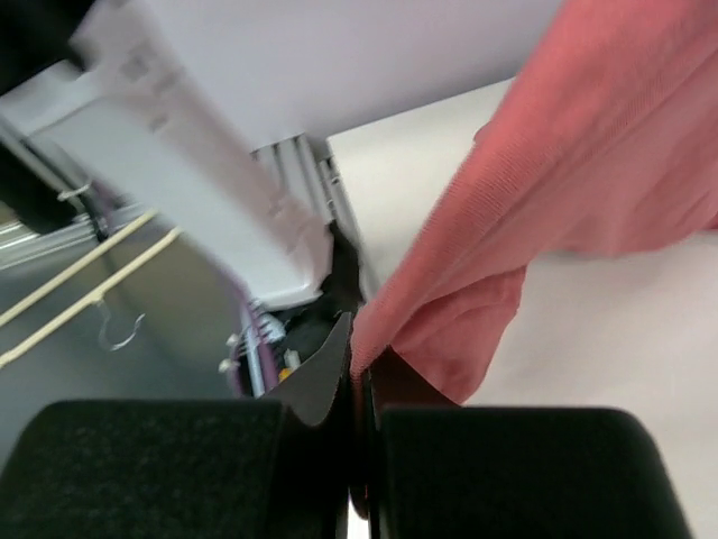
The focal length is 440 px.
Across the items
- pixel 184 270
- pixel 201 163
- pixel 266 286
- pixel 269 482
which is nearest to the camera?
pixel 269 482

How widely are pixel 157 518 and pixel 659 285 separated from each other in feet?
1.64

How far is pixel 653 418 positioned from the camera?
14.43 inches

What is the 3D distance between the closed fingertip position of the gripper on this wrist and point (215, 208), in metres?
0.13

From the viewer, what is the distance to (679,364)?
386mm

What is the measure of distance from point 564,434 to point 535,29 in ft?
2.23

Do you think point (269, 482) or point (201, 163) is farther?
point (201, 163)

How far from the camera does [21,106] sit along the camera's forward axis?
175 mm

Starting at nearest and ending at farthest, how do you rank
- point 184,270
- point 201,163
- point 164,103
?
point 164,103
point 201,163
point 184,270

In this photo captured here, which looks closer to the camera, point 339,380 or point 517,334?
point 339,380

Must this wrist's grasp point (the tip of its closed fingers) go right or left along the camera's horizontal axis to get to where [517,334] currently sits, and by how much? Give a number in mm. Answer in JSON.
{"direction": "right", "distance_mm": 150}

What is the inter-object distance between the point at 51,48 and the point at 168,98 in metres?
0.05

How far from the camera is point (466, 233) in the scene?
0.351 ft

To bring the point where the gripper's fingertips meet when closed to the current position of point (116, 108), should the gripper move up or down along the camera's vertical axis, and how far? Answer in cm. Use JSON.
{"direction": "up", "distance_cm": 8.5}

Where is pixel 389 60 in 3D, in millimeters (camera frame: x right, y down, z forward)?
(33, -272, 559)

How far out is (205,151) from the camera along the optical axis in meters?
0.22

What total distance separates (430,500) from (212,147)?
226mm

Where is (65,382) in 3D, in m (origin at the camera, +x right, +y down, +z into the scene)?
(-0.324, 0.119, 0.471)

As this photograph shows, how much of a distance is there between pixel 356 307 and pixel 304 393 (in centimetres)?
26.0

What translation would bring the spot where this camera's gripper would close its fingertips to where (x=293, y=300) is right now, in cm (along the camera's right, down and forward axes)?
(-4.9, 0.3, 16.3)

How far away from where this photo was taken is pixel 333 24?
49.8 centimetres

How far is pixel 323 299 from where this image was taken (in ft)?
1.03

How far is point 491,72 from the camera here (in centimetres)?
61.9

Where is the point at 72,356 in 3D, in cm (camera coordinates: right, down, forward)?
(-32.7, 9.4, 48.6)

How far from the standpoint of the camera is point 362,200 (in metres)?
0.54

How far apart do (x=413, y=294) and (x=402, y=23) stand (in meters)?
0.51
